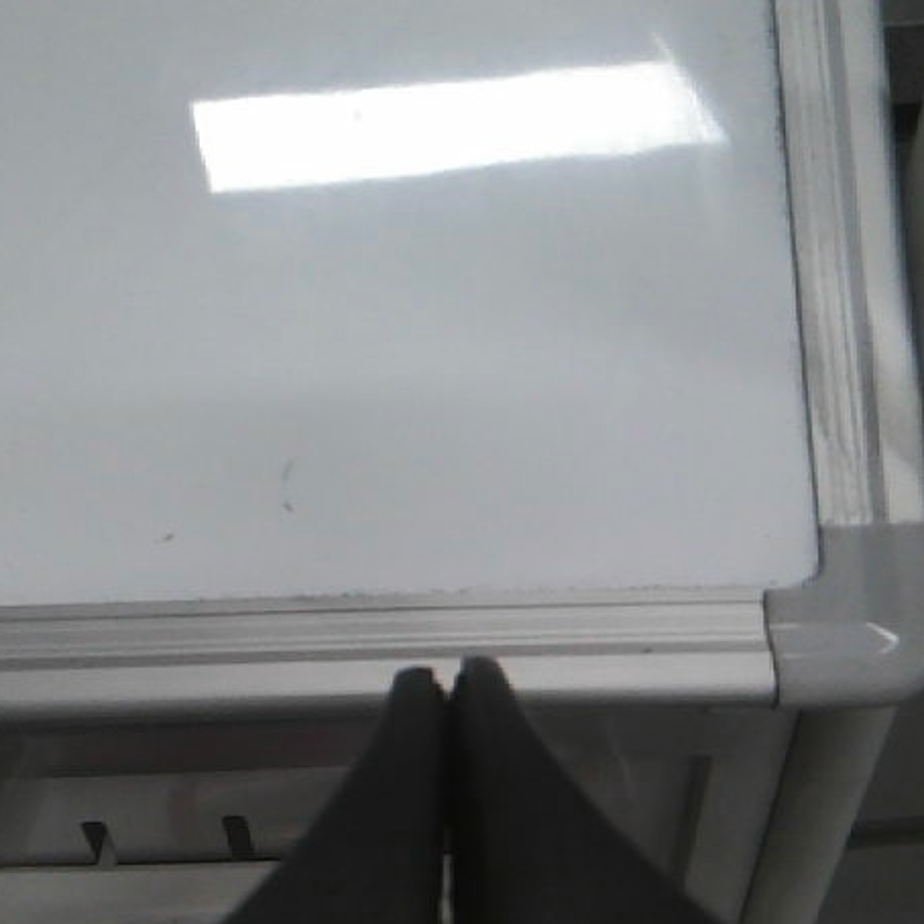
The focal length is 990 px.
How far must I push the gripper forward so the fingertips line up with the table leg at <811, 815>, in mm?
Approx. 116 millimeters.
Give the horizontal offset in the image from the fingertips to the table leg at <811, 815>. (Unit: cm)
Right by 9.6 centimeters.
